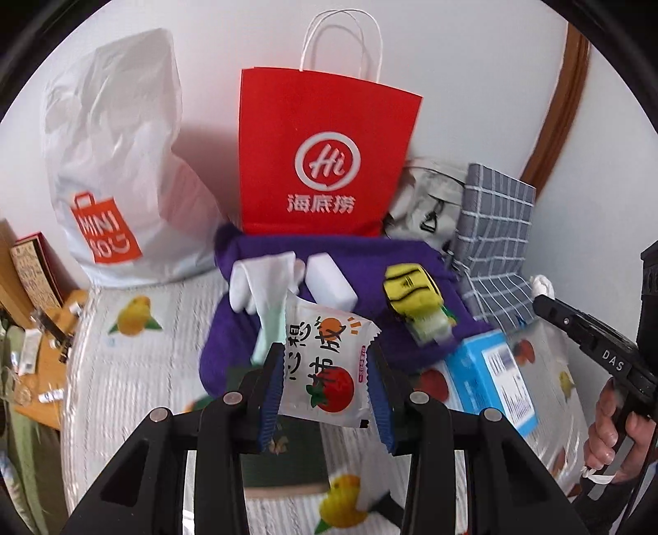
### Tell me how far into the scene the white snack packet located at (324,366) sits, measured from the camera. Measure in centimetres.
12 centimetres from the camera.

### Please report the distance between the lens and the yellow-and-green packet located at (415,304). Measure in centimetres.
Close to 31 centimetres.

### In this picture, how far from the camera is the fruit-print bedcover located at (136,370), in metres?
Estimated at 0.23 metres.

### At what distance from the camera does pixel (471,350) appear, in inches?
11 inches, roughly.

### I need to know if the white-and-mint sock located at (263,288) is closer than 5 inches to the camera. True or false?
False.

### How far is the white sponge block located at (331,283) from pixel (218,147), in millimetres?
Approximately 289 millimetres.

